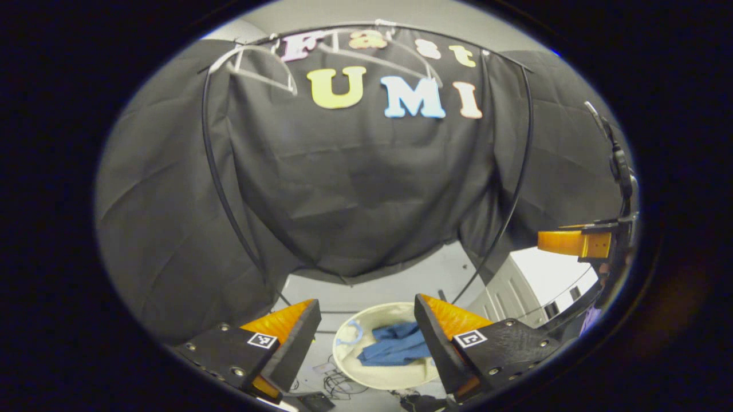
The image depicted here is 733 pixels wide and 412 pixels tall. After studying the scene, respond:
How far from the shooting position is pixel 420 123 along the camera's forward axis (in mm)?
892

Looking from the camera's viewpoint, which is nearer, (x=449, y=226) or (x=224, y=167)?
(x=224, y=167)

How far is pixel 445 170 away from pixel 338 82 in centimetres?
86.0

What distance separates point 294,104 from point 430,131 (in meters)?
0.775

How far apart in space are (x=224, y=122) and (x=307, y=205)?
73.8 centimetres

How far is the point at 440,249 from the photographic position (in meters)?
1.420

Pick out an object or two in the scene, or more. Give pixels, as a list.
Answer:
- laundry hamper [366, 375]
- blue clothes [395, 343]
- hangers [260, 71]

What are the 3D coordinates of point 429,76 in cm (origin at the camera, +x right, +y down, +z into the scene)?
(37.1, -87.7, 74.6)

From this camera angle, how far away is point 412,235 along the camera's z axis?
119.3 centimetres

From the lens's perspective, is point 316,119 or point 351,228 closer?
point 316,119

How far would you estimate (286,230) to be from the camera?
1.029 m

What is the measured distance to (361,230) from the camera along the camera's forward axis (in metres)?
1.107

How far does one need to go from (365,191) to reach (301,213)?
39.1 cm

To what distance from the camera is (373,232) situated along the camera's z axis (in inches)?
43.84

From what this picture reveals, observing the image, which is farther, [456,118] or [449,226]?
[449,226]

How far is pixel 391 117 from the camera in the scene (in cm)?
87.5

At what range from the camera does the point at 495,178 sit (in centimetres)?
106.9

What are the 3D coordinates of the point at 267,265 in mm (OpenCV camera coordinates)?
(-630, 408, 995)
